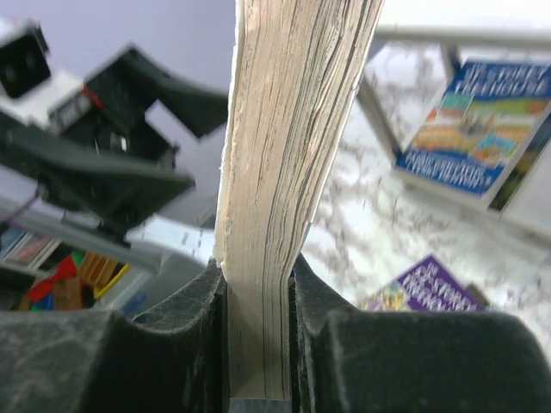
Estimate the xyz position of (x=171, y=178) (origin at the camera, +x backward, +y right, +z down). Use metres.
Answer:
(-0.219, -0.069, -0.020)

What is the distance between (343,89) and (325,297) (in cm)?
5.4

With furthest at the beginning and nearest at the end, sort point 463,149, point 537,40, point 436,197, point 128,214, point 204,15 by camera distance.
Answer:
point 204,15, point 436,197, point 463,149, point 128,214, point 537,40

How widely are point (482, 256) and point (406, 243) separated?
0.10 m

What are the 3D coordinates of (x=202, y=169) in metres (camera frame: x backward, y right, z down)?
(-0.778, -0.174, -0.090)

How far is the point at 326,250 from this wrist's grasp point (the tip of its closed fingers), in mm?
468

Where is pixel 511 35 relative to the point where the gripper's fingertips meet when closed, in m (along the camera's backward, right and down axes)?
(-0.044, 0.141, -0.120)

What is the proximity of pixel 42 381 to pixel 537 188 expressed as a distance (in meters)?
0.50

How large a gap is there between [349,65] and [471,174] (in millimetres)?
399

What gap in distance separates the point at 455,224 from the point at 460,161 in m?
0.11

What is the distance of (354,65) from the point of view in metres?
0.09

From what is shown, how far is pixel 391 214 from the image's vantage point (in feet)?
1.85

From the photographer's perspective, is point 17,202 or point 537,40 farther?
point 17,202

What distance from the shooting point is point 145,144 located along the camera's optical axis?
306mm

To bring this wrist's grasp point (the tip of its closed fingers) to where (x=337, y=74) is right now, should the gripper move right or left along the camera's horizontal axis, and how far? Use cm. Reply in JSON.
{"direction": "right", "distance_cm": 2.1}

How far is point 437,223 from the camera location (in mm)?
516

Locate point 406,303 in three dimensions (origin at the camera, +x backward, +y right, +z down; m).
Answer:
(-0.457, 0.175, 0.129)

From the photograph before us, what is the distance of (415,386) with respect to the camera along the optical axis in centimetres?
3.3

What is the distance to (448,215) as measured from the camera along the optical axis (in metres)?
0.51

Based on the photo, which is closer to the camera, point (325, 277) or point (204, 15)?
point (325, 277)

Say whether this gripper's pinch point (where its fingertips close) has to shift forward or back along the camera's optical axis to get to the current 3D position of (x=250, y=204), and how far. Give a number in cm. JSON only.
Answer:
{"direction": "back", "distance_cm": 5.6}

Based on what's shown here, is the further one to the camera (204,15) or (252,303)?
(204,15)

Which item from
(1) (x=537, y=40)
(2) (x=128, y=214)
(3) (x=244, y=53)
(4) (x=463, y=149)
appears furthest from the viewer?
(4) (x=463, y=149)

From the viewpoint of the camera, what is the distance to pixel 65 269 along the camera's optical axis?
2211 mm

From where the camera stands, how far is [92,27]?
520 mm

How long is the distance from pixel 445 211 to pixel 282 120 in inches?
19.75

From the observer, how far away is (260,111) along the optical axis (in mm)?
86
